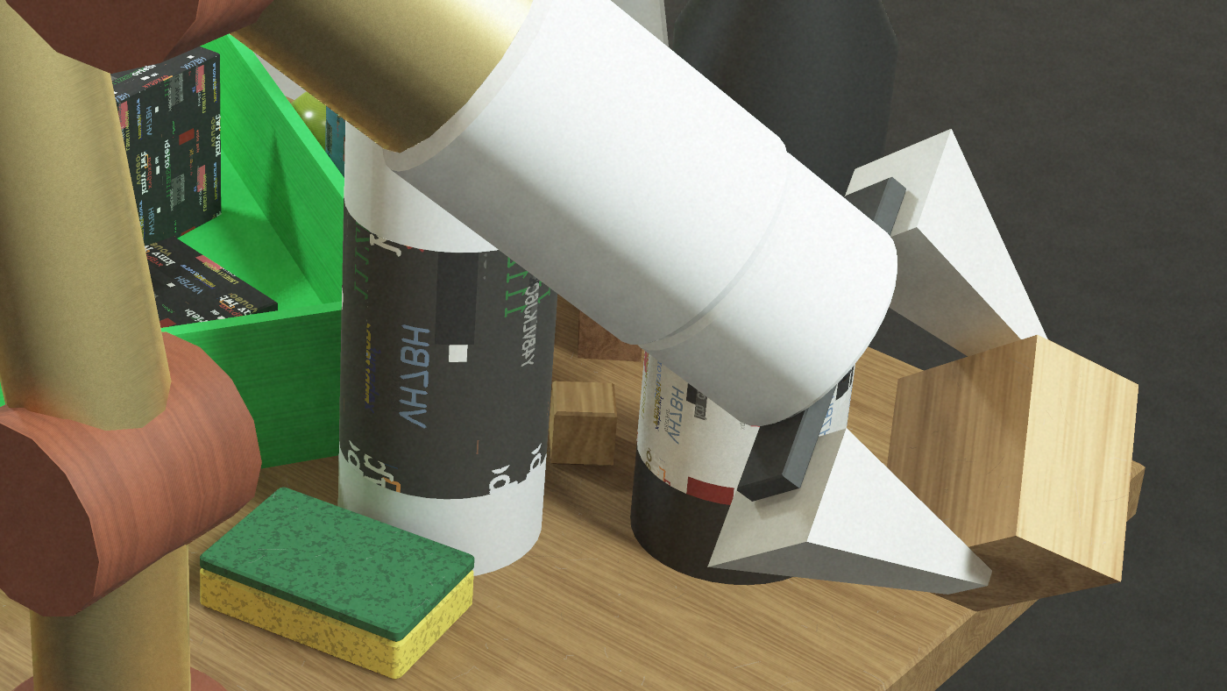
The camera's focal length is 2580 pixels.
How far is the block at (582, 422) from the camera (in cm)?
117.9
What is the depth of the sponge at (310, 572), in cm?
105.1
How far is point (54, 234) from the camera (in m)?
0.807
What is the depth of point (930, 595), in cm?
108.8
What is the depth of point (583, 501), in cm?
113.1
